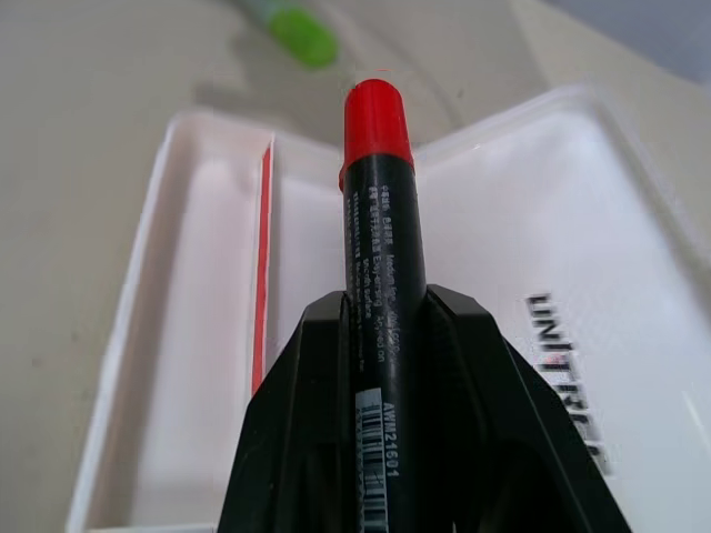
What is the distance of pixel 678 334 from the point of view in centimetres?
12.9

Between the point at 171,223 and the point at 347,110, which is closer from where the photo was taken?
the point at 347,110

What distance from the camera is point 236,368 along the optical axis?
0.143 meters

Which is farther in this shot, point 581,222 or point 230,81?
point 230,81

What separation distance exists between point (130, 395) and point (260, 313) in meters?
0.047

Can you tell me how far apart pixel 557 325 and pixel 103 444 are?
0.143m

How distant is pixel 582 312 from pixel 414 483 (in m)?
0.105

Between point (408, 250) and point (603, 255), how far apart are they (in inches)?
3.68

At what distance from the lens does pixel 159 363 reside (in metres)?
0.135

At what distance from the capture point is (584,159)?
0.549 ft

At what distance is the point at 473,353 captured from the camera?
0.221 feet

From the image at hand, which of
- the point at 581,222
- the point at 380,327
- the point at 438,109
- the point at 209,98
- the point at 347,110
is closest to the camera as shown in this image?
the point at 380,327

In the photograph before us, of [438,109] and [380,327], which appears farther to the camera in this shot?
[438,109]

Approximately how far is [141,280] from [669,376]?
0.167 metres

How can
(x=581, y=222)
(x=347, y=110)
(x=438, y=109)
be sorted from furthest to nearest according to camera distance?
(x=438, y=109)
(x=581, y=222)
(x=347, y=110)

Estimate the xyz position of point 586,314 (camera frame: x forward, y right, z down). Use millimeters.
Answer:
(145, 78, 16)

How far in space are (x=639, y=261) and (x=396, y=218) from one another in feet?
0.320

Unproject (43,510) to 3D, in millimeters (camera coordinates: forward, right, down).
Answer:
(106, -75, 60)

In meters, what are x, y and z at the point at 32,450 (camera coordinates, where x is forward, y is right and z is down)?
(0.112, -0.082, 0.048)

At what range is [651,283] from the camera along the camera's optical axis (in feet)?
0.455

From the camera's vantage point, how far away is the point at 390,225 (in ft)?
0.312

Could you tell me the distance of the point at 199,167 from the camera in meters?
0.181

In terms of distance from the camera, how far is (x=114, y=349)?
13.3 centimetres
